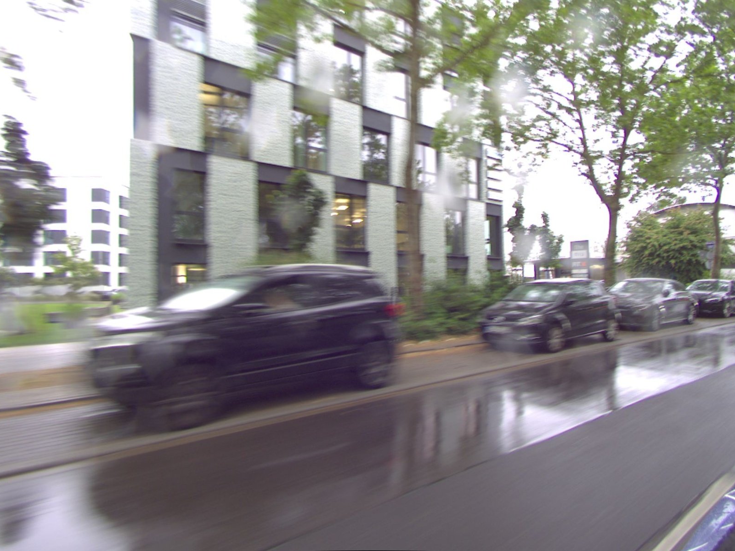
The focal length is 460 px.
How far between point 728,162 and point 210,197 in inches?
971

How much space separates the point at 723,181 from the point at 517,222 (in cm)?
987

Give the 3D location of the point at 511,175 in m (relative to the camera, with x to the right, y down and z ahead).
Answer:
(5.76, -3.85, 18.13)

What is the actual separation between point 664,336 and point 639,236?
38.6 m

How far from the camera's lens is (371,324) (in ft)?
19.7

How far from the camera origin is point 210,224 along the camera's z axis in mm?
18157

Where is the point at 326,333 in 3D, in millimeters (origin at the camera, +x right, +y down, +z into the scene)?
(-489, 675, 5539)

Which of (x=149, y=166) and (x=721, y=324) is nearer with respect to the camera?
(x=721, y=324)

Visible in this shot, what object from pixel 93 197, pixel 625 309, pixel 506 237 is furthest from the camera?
pixel 93 197

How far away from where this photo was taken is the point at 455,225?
28.1 meters

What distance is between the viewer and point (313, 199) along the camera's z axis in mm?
16586

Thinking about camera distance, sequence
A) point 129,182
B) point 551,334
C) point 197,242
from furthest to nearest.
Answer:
1. point 197,242
2. point 129,182
3. point 551,334

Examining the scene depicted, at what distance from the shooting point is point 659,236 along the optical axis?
4128 centimetres

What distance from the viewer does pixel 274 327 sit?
201 inches

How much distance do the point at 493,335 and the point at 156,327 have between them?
22.3ft

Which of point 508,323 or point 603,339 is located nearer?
point 508,323

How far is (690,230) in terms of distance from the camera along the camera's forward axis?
39721mm

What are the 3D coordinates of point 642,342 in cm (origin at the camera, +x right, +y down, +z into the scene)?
(629, 147, 1036)

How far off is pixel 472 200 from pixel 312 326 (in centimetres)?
2499

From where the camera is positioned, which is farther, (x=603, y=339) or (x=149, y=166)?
(x=149, y=166)

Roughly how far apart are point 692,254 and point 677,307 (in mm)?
33710

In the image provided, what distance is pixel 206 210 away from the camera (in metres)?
18.3

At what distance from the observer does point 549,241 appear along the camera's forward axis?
2821cm
